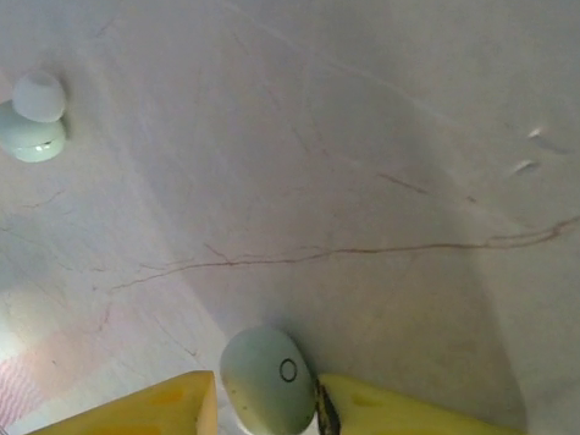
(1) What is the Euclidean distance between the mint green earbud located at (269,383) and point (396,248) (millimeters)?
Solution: 35mm.
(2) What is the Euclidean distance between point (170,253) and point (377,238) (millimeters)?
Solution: 59mm.
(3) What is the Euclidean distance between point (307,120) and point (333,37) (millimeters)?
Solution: 13mm.
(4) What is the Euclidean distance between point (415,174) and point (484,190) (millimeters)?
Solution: 9mm.
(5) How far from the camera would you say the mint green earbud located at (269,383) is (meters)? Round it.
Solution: 0.08m.
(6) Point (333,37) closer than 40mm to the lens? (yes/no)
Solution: No.
